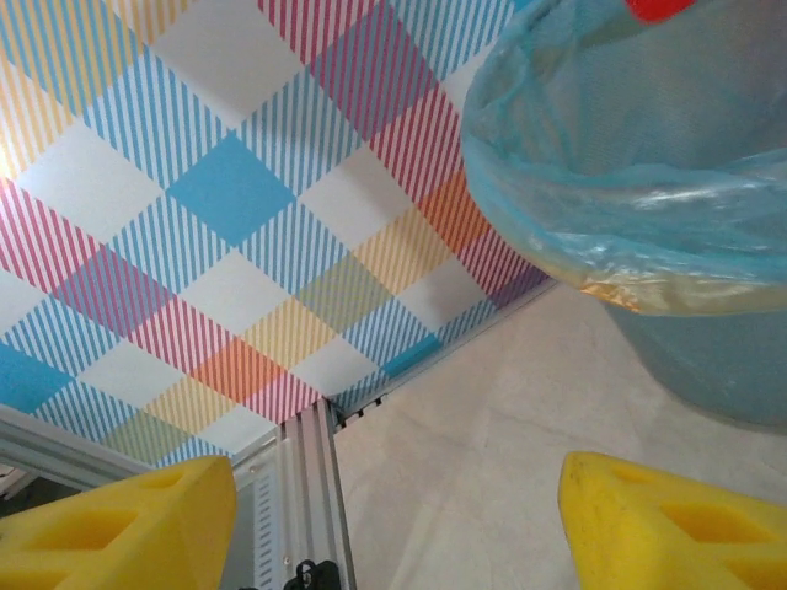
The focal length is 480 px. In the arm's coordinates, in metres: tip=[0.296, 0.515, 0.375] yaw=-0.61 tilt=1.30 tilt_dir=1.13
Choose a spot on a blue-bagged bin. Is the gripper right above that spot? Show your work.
Blue-bagged bin: pixel (624, 140)
Spot straight below the gripper: below the picture
Gap right in the picture ≈ 0.108 m
Gap up in the picture ≈ 0.304 m
Picture right, in the arm's axes = (cos(yaw), sin(yaw)) = (cos(-0.61), sin(-0.61)) = (0.820, -0.573)
Picture up, in the arm's axes = (-sin(yaw), cos(yaw)) = (0.573, 0.820)
Move = gap right × picture right + gap up × picture up = 0.108 × (0.820, -0.573) + 0.304 × (0.573, 0.820) = (0.263, 0.187) m
New position = tip + move = (0.296, 0.515) + (0.263, 0.187) = (0.559, 0.702) m
Length of the move = √(0.263² + 0.187²) = 0.323 m
Lined up (within 0.02 m)? 0.323 ≥ 0.02, so no
